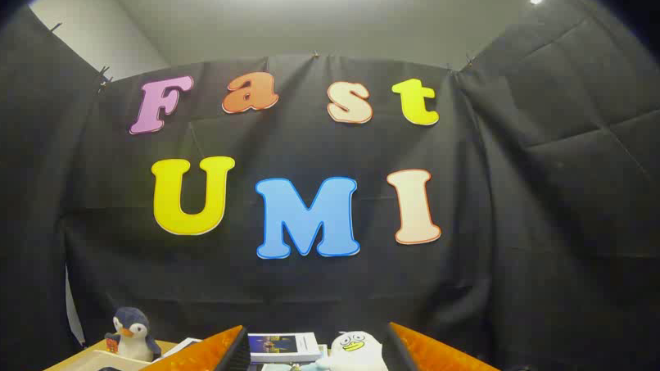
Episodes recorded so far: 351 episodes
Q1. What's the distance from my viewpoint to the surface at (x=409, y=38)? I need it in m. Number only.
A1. 1.719

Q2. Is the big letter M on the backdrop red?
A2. No, the letter M is blue.

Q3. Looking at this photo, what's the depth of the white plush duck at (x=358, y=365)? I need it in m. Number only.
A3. 0.460

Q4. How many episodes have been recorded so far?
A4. 351 episodes have been recorded so far.

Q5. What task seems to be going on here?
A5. The gripper seems to be facing a few items on a table, but the exact task isn't clear.

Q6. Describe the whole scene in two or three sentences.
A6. A dark cloth backdrop hangs behind a tabletop, with large colourful letters on it spelling "Fast UMI". Along the bottom are a plush penguin, a white plush with a yellow bill and a box with a picture on it. Two orange and black gripper fingers reach in from the lower edge.

